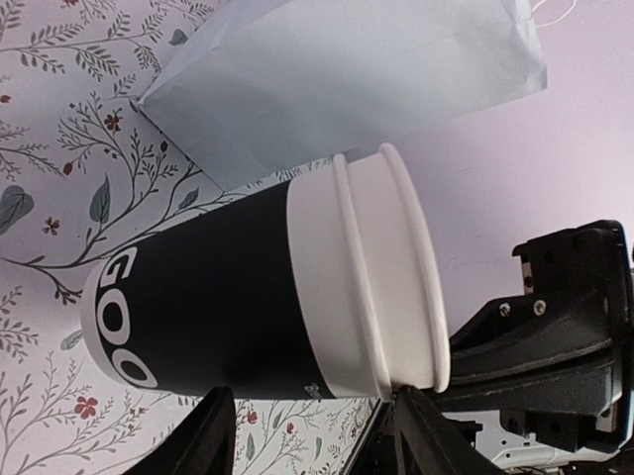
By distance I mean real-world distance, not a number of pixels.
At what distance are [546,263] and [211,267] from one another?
0.478 feet

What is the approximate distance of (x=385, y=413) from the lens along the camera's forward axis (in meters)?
0.462

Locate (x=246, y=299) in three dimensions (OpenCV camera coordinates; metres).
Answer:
(-0.018, 0.017, 0.085)

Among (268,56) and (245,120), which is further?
(245,120)

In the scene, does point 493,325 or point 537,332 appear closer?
point 537,332

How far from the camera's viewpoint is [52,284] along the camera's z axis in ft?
0.471

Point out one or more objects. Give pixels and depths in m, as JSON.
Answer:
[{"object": "cups", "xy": [223, 297], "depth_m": 0.088}]

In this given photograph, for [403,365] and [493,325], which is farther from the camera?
[493,325]

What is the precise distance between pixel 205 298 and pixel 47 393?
13.0cm

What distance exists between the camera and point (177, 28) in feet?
0.885

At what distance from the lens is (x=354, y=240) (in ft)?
0.255

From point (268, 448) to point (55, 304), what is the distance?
0.212m

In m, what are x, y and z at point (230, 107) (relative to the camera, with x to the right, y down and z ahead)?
(-0.058, -0.086, 0.217)

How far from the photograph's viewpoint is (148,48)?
0.767 ft

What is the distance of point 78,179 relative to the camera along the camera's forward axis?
0.170 m

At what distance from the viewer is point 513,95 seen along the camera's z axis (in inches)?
6.96

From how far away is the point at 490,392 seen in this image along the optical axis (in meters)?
0.090

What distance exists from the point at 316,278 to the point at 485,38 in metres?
0.173
